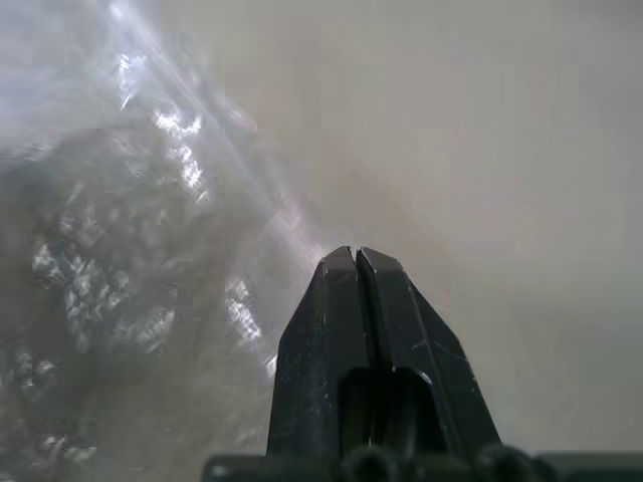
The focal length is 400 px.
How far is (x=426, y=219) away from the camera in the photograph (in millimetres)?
135

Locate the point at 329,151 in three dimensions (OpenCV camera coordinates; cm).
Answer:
(0.3, -3.3, 14.2)

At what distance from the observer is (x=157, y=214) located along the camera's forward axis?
5.04 inches

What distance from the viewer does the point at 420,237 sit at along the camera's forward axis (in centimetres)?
13.2

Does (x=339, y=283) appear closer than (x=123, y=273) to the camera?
Yes

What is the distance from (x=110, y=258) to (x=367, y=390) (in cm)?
9.8

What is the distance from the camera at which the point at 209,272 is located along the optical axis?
124 mm

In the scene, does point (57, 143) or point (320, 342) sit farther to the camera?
point (57, 143)

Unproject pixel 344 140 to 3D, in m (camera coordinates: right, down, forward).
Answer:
(0.008, -0.037, 0.144)

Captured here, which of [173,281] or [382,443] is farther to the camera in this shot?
[173,281]

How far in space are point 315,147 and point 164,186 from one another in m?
0.054

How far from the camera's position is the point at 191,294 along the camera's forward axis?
12.2 centimetres

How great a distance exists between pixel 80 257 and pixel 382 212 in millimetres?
98

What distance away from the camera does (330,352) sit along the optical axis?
0.062 m

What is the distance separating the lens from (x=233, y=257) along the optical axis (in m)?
0.124

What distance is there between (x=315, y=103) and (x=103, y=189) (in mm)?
80

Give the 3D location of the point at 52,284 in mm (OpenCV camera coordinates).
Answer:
(-82, 13, 120)

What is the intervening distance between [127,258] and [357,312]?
0.087 metres

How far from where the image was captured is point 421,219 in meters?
0.135

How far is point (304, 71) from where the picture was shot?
153 millimetres
